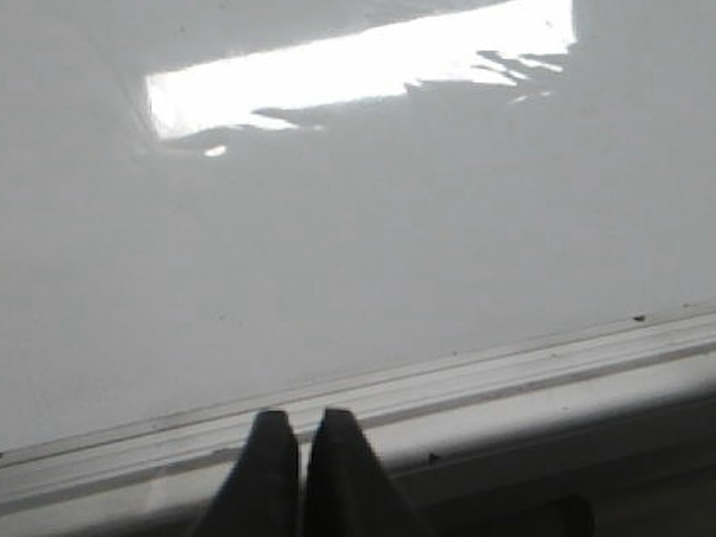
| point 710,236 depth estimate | 19.8cm |
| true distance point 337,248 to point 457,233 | 2.7cm |
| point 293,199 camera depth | 17.8cm |
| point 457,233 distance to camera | 18.4cm |
